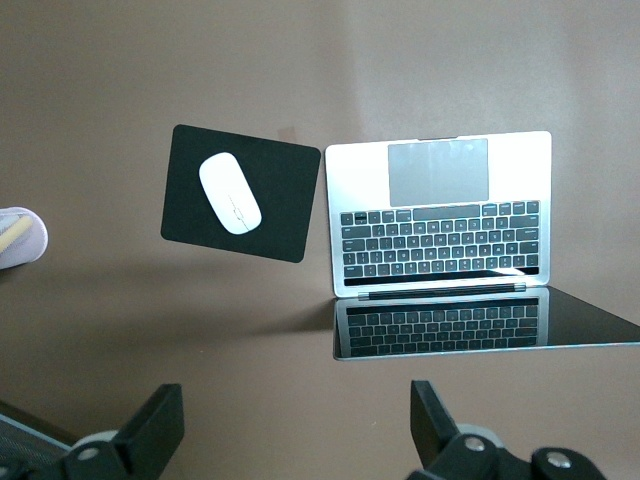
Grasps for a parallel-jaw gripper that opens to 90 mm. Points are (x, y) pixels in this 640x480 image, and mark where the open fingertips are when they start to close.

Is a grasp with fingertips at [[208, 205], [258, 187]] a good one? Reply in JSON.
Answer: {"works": true}

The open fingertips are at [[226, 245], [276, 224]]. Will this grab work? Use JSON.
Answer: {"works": false, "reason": "slips"}

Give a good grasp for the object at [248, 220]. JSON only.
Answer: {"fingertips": [[207, 204], [256, 181]]}

